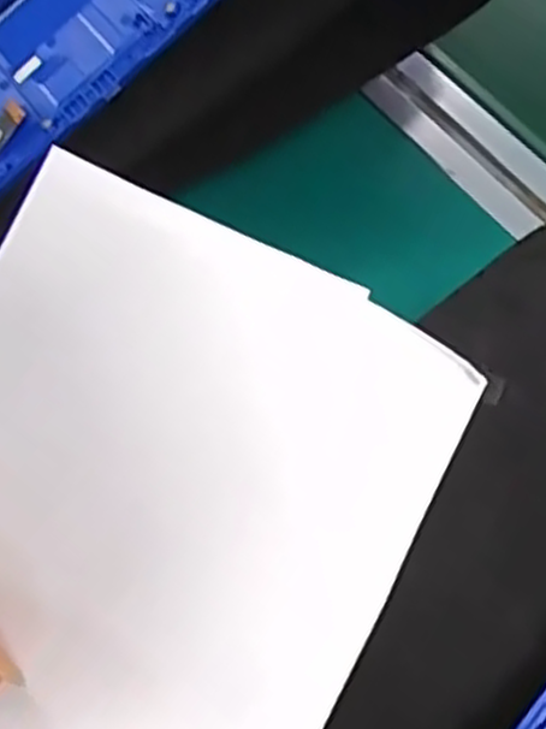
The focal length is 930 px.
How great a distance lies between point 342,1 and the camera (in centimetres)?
37.5

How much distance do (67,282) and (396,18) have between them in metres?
0.301

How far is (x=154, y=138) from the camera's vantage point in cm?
39.1

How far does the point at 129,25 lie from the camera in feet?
1.241

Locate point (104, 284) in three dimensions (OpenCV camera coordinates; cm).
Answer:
(-2.7, -1.3, 15.0)

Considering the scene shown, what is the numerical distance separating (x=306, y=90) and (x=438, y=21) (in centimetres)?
7.0

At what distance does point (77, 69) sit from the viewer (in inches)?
15.05

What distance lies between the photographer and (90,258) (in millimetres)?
147

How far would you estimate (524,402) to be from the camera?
0.212 metres

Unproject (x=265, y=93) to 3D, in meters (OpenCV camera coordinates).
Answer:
(-0.003, -0.118, 0.393)

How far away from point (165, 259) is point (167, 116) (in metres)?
0.249

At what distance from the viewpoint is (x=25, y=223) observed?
0.137 meters

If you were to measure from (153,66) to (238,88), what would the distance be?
0.120ft

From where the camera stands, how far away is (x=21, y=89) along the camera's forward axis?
0.387m

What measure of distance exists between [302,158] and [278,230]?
40 mm

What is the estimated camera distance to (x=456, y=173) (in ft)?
1.443

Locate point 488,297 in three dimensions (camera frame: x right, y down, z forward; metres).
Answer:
(0.052, -0.017, 0.223)
